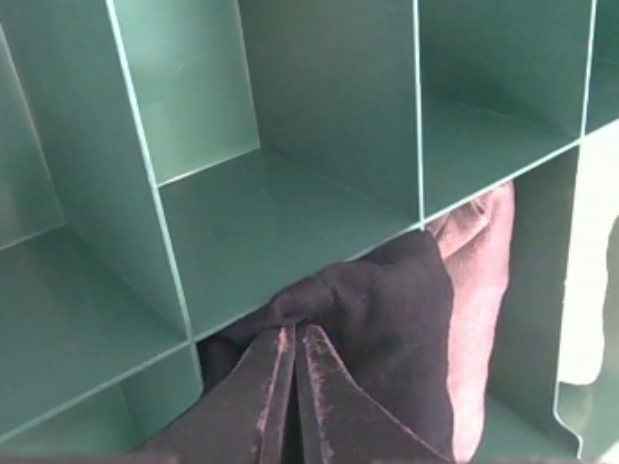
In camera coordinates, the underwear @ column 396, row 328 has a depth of 14.8 cm.
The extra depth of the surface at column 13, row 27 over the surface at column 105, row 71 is 3.3 cm.
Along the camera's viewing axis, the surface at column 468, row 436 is 22.0 cm out.
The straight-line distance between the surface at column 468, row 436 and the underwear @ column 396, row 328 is 9.1 cm.
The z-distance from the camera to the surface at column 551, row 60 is 18.6 cm.
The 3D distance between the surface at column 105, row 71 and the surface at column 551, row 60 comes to 12.1 cm.
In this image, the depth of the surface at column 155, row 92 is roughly 18.2 cm.
